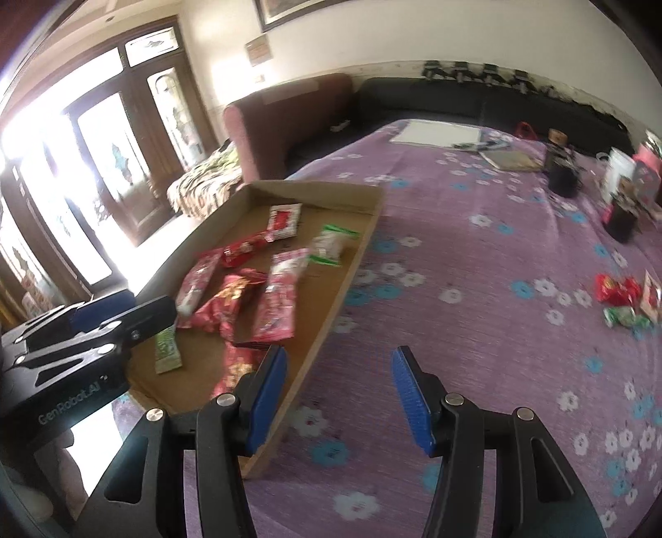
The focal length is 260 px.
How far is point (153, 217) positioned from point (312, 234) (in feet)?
9.845

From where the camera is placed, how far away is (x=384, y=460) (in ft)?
0.425

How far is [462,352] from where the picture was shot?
16.9 centimetres

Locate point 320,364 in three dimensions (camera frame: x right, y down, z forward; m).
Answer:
(-0.013, 0.060, 0.185)

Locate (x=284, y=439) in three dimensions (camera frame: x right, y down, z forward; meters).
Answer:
(-0.037, 0.106, 0.148)

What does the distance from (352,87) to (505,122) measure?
44.48 inches

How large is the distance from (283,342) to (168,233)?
2.711m

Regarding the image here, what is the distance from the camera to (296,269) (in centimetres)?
22.7

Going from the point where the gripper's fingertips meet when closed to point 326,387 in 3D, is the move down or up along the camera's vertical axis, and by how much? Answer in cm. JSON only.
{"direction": "down", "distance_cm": 3.7}

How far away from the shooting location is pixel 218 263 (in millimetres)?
268

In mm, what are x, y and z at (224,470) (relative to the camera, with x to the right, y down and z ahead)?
(-27, 45, 45)

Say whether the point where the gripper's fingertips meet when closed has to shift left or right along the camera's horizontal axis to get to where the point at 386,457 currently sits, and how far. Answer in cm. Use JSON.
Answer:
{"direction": "right", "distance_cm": 2.9}

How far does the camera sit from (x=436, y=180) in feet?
1.106

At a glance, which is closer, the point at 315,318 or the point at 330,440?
the point at 330,440

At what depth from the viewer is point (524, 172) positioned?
339mm

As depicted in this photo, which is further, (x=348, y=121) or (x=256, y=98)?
(x=348, y=121)

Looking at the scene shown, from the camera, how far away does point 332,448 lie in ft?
0.462

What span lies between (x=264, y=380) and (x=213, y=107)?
3528mm

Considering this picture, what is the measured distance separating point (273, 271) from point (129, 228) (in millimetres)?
3026

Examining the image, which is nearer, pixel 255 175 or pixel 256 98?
pixel 256 98

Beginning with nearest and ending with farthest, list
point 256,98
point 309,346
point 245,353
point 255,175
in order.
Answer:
point 245,353 < point 309,346 < point 256,98 < point 255,175

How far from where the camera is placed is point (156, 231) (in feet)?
7.736

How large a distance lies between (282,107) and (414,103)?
2.530 ft

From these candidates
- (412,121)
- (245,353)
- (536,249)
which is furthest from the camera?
(412,121)

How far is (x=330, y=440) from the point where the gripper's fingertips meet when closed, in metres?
0.068

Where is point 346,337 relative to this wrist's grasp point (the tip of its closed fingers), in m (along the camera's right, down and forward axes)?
(0.005, 0.005, 0.069)

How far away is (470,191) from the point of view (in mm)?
305
